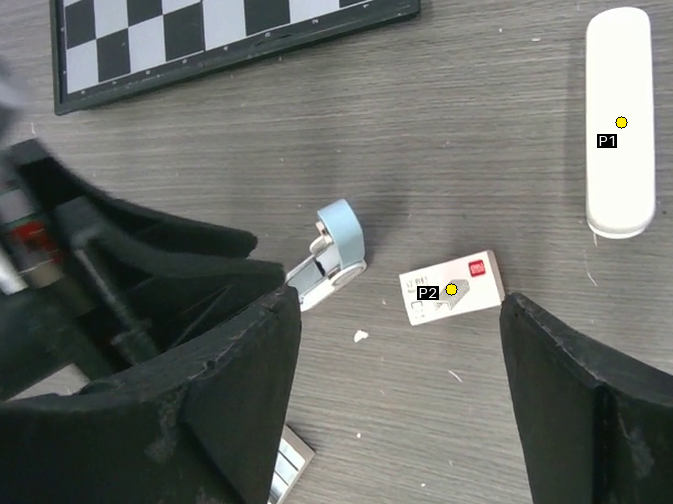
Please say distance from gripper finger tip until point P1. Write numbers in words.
Five inches.
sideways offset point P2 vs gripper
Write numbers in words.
One inch right.
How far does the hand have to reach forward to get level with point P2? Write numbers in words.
Three inches.
